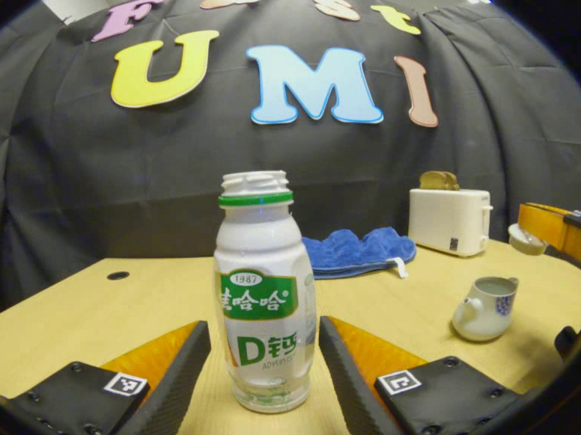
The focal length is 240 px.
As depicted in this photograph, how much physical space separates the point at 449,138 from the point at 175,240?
78.8 cm

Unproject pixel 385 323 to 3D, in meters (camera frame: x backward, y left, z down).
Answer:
(-0.262, -0.126, 0.151)

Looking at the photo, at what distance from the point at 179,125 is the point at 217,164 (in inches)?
5.73

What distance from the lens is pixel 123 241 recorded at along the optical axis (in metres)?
0.48

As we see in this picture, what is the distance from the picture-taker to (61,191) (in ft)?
1.38

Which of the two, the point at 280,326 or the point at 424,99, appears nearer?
the point at 280,326

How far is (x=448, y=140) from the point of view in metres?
0.54

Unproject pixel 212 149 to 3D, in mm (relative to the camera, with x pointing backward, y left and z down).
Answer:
(-499, 173, -175)

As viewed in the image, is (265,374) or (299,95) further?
(299,95)

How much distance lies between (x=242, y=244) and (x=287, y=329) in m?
0.05

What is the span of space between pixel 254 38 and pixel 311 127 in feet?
1.15

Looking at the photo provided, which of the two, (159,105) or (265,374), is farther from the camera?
(159,105)

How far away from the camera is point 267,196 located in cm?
9.4

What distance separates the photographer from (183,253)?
50.9 centimetres

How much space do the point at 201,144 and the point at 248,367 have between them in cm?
51.6

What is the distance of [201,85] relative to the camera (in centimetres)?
47.0

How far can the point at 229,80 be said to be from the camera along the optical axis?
0.48 meters

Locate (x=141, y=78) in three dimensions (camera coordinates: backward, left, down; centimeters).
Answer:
(-43.0, 37.0, -41.7)

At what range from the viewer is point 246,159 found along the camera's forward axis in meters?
0.51

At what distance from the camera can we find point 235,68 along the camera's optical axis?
47.9 centimetres

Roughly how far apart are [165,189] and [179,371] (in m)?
0.50
